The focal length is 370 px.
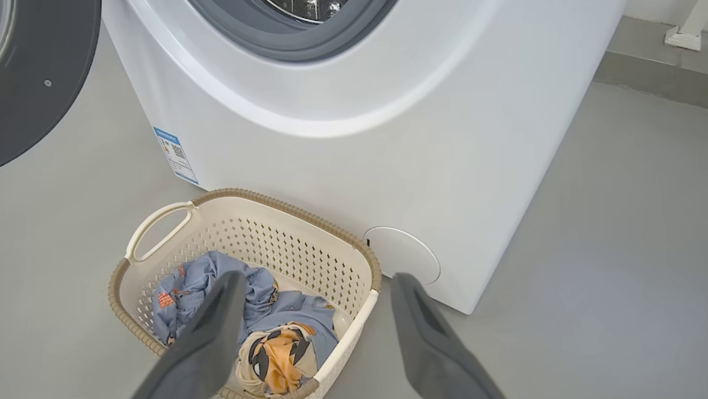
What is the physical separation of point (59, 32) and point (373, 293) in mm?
433

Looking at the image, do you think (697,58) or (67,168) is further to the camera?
(697,58)

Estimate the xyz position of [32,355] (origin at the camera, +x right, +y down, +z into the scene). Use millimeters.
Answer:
(-442, 215, 445)

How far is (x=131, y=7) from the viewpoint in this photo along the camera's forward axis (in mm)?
430

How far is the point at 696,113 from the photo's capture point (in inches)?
32.89

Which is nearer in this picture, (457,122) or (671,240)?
(457,122)

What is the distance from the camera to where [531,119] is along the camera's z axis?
286mm

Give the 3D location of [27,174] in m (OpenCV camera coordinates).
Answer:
(-0.707, -0.058, 0.722)

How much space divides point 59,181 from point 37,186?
4.6 centimetres

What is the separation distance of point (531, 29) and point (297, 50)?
0.21m

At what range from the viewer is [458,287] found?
0.45 m

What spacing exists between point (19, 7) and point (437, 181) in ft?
1.46

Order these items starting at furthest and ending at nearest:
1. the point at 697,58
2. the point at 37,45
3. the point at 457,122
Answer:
1. the point at 697,58
2. the point at 37,45
3. the point at 457,122

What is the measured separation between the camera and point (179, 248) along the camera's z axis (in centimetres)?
46.7

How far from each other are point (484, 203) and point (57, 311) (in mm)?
596

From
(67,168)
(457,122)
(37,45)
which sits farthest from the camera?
(67,168)

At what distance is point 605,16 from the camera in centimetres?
22.8

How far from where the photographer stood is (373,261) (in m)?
0.40

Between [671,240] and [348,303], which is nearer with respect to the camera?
[348,303]

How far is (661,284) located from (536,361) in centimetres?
22.4

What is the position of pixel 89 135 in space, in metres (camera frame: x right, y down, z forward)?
(-0.631, -0.156, 0.824)

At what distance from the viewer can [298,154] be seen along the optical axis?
1.472 feet

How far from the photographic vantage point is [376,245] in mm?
483
